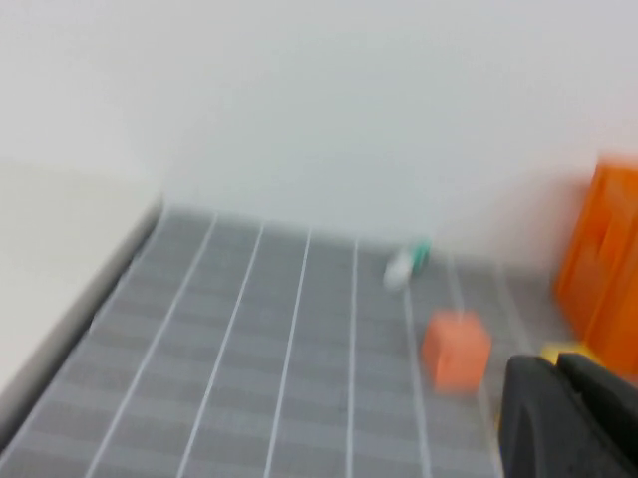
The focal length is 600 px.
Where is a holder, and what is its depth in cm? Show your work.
Location: (602, 260)
Endpoints: (595, 168), (595, 355)
Apparent span = 355 - 168 = 187 px
Physical span: about 16.8 cm
Depth = focal length * physical span / apparent span = 600 * 16.8 / 187 = 53.9 cm
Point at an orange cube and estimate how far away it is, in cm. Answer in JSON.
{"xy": [456, 349], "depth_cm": 43.2}
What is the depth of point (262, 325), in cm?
47.9
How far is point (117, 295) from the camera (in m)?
0.484
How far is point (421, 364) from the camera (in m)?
0.466
